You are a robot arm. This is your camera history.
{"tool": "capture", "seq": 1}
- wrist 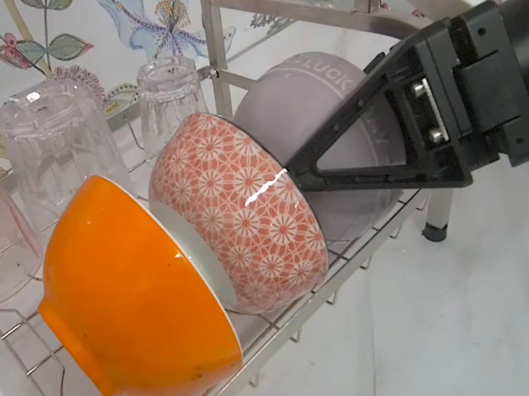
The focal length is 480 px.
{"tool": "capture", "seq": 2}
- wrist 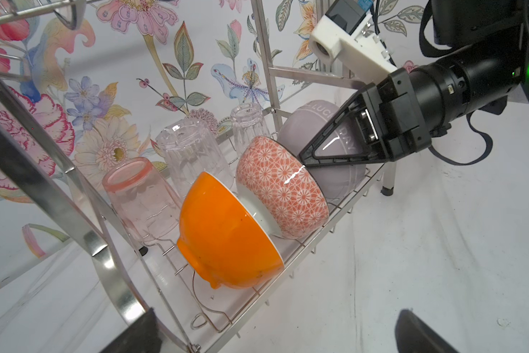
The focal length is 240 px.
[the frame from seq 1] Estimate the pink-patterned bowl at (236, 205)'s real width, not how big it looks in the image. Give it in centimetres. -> Probably around 4.9 cm.
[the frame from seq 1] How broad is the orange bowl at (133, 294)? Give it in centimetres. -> It measures about 6.7 cm.
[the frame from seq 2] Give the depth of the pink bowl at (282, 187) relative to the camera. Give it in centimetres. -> Somewhere near 21.9 cm.
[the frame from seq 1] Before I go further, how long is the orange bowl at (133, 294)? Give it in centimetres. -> Looks like 10.0 cm.
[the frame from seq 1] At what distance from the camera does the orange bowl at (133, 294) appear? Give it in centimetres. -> It's about 20.9 cm away.
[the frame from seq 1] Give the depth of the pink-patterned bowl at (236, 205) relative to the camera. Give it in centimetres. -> The camera is 22.7 cm from the pink-patterned bowl at (236, 205).
